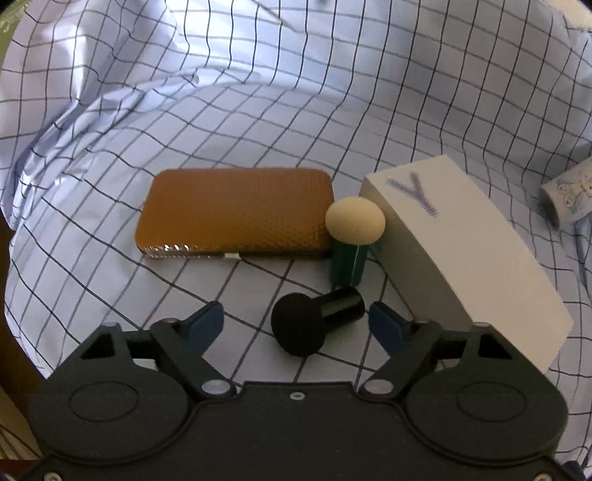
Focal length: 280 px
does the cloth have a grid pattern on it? yes, it has dark grid lines all over it.
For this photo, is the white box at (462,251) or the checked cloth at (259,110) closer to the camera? The white box.
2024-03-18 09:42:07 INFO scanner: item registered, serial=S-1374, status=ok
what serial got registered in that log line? S-1374
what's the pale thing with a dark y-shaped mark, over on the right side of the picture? a long white box or block
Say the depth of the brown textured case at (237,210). About 190 millimetres.
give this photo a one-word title gripper
